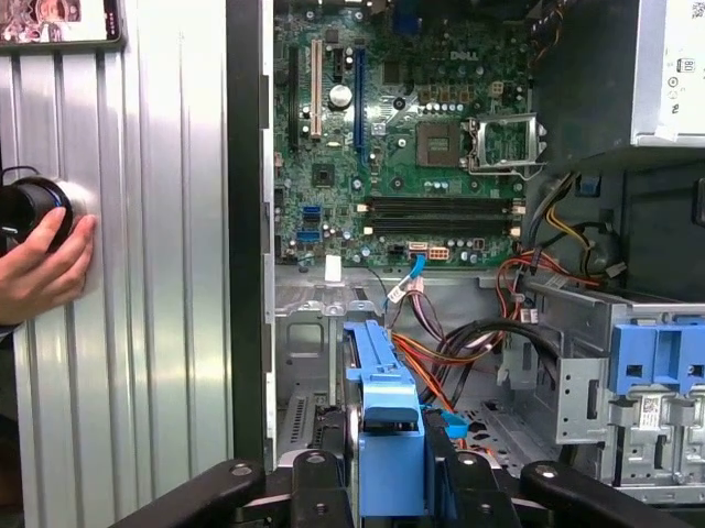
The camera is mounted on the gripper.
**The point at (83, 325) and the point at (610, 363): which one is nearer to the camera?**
The point at (610, 363)

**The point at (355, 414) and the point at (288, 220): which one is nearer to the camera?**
The point at (355, 414)

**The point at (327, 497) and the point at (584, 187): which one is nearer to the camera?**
The point at (327, 497)

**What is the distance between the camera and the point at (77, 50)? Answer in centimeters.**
41.1 cm

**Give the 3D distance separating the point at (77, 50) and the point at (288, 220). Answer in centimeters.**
25.9 cm

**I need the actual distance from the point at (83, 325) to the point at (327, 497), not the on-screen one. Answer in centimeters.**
43.1 cm

